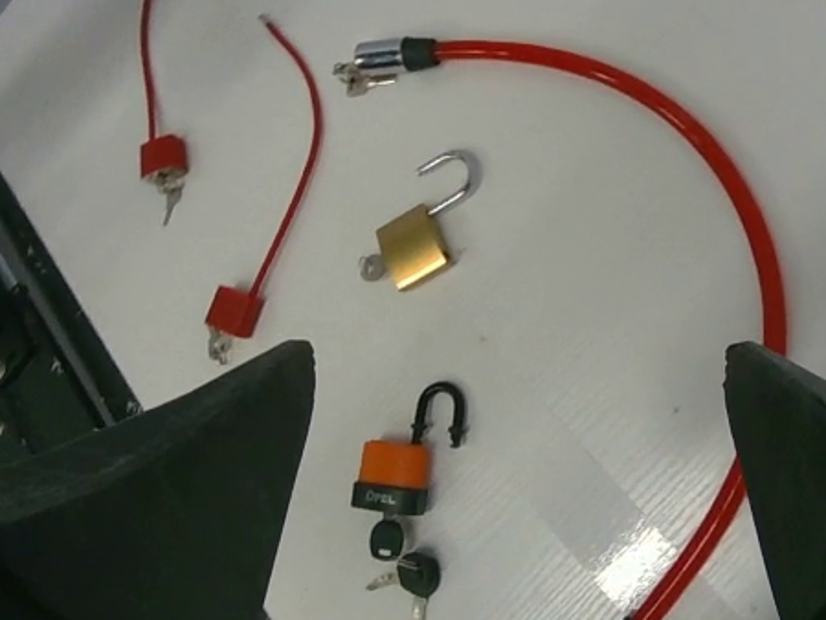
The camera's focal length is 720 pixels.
(1) If you index the photo as a matrix with rows counted from the top, does the key at [419, 575] sit in an earlier row than the brass padlock?
Solution: no
(2) If the image is covered over from the top downward, is the brass padlock hidden before the key at [419, 575]?
Solution: yes
